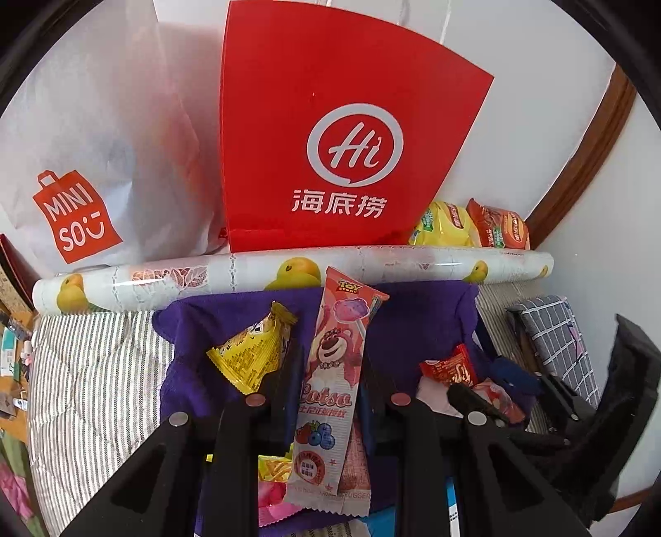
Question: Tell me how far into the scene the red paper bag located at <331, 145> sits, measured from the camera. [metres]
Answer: Roughly 0.183 metres

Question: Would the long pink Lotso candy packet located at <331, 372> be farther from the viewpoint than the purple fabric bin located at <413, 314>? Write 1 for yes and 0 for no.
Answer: 0

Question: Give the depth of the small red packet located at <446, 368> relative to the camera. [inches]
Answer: Roughly 9.0 inches

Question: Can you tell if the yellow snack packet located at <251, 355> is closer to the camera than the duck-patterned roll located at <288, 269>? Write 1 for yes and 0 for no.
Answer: 1

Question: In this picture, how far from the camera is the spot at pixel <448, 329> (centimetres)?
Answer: Roughly 27.8 centimetres

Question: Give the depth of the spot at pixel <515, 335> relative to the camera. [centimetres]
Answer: Roughly 30.9 centimetres

